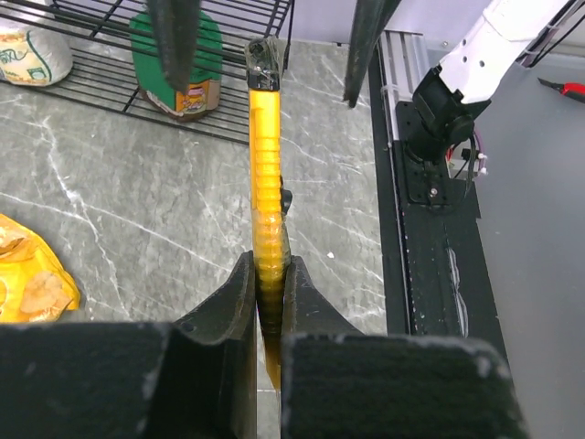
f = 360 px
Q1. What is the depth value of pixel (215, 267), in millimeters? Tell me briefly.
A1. Pixel (215, 267) appears at a camera distance of 463mm.

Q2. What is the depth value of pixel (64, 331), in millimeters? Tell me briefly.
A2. Pixel (64, 331) appears at a camera distance of 34mm.

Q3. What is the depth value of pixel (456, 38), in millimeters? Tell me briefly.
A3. Pixel (456, 38) appears at a camera distance of 711mm.

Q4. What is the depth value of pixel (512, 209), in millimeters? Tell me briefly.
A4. Pixel (512, 209) appears at a camera distance of 550mm.

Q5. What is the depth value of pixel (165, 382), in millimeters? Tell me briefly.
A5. Pixel (165, 382) appears at a camera distance of 33mm.

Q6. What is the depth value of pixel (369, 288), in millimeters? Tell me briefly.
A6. Pixel (369, 288) appears at a camera distance of 474mm.

